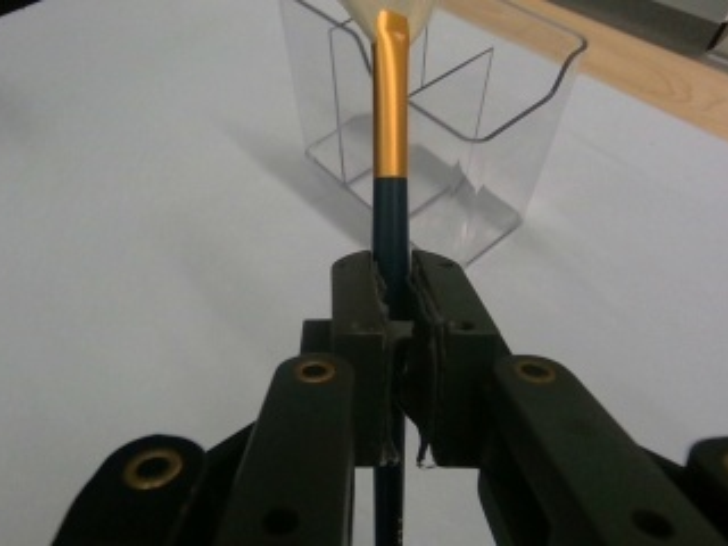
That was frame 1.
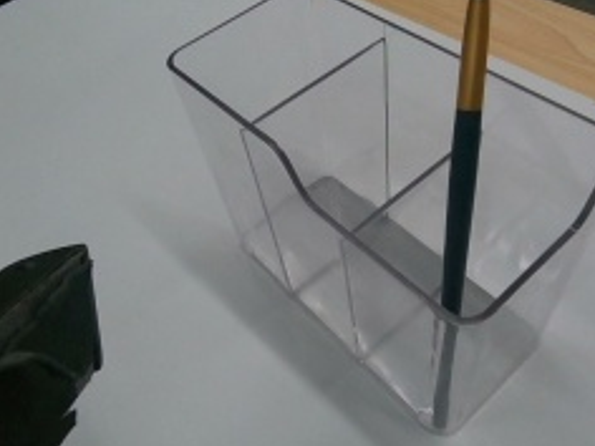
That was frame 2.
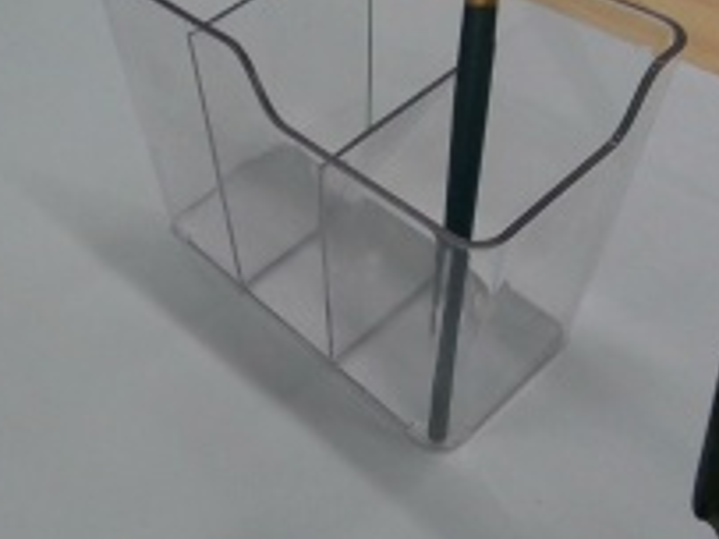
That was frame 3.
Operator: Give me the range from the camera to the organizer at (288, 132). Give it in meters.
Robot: 0.167 m
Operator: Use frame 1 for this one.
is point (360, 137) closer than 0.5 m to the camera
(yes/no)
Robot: yes
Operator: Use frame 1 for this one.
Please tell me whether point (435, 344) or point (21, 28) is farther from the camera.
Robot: point (21, 28)
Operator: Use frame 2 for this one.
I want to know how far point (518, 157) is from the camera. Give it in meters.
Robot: 0.162 m
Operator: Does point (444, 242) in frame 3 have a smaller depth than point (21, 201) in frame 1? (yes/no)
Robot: yes
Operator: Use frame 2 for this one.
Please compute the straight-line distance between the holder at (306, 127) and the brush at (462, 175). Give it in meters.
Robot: 0.053 m
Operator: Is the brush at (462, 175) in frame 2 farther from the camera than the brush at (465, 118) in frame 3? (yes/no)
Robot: no
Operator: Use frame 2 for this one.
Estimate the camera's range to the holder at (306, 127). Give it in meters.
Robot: 0.179 m
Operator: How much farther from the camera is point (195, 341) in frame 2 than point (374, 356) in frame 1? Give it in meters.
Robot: 0.153 m
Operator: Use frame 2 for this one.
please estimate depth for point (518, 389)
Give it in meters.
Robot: 0.197 m
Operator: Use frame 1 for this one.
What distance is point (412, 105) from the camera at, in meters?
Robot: 0.192 m
